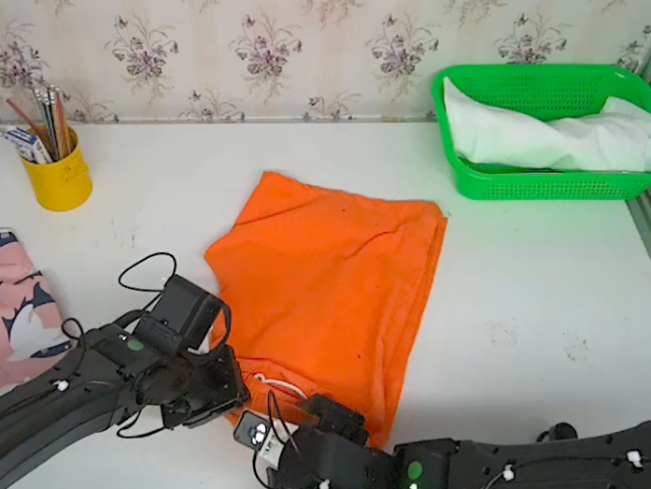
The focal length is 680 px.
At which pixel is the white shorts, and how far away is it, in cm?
(616, 134), 109.7 cm
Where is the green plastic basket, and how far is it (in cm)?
(549, 95), 122.8 cm
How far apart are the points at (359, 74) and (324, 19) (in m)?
0.128
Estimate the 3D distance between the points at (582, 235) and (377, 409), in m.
0.465
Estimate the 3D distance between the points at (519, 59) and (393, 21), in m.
0.241
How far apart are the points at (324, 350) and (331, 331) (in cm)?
2.7
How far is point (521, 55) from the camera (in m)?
1.189
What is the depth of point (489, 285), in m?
1.017
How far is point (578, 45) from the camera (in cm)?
116.9
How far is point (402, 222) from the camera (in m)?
1.067
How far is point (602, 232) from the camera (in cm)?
107.8
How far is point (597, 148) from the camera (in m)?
1.094
